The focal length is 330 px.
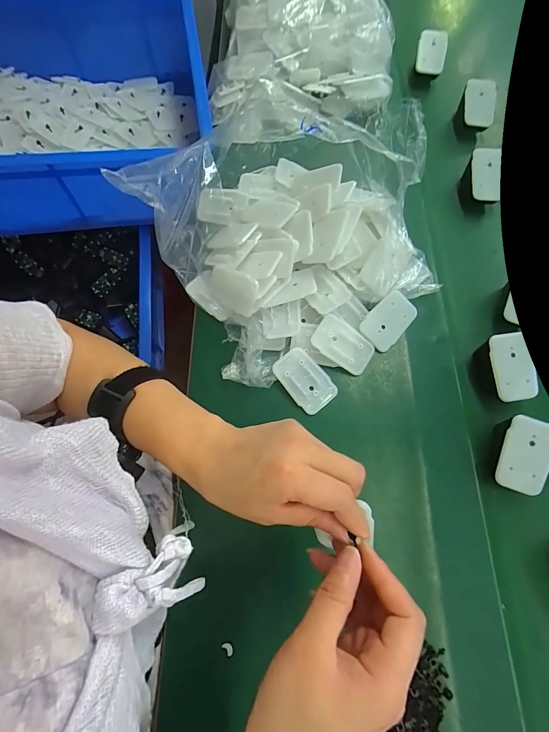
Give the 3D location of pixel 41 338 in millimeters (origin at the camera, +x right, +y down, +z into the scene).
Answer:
(-179, -21, 253)

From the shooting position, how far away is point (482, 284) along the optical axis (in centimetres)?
40.8

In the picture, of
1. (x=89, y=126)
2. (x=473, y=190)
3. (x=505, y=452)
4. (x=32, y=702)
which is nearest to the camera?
(x=32, y=702)

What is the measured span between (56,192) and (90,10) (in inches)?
11.51

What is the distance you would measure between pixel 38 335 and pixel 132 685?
0.766 feet

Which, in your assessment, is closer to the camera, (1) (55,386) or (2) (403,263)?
(1) (55,386)

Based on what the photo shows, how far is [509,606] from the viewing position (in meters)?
0.297

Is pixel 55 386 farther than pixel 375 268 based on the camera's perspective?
No

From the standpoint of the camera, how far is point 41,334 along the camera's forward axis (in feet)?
0.837

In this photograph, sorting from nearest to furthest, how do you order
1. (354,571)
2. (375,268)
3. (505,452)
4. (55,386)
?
(354,571)
(55,386)
(505,452)
(375,268)

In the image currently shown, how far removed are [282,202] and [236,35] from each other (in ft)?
0.923

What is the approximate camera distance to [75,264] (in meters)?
0.657

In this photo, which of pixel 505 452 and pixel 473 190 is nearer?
pixel 505 452

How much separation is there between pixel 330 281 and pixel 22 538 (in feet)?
1.110

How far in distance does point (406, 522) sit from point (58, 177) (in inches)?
24.30

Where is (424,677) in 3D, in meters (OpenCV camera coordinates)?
(0.123, 0.256, 0.272)

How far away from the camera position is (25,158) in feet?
1.428

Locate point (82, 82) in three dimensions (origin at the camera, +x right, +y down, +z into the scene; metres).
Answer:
(-0.352, -0.520, 0.606)

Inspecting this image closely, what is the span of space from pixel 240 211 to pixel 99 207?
0.883 feet

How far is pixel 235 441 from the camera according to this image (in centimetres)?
23.1

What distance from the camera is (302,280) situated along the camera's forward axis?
0.375 m

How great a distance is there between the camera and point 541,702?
27.8 centimetres

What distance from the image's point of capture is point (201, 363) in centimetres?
38.0
